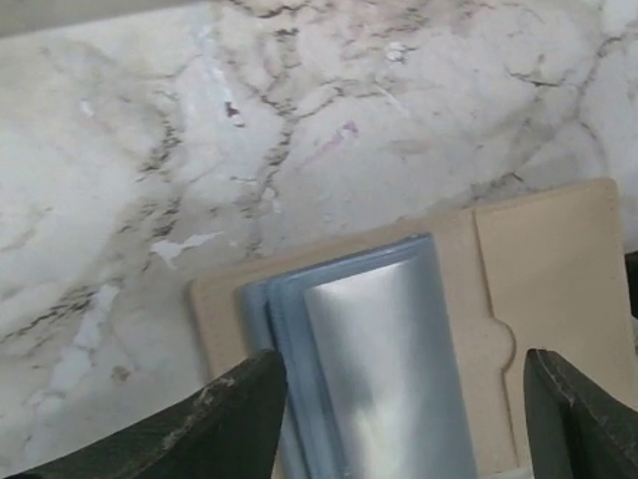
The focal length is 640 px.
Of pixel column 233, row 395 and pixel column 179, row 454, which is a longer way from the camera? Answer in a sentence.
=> I think pixel column 233, row 395.
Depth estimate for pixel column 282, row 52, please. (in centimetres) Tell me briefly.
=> About 21.0 cm.
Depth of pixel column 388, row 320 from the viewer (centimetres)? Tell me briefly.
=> 20.6 cm, roughly.
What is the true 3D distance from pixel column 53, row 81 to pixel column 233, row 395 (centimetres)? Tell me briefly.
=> Estimated: 11.6 cm.
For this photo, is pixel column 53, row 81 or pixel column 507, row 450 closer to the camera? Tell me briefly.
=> Pixel column 53, row 81, by the look of it.
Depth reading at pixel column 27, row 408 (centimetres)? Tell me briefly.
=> 18.8 cm from the camera.
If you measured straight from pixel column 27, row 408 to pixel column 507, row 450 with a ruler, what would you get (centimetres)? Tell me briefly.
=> About 16.2 cm.
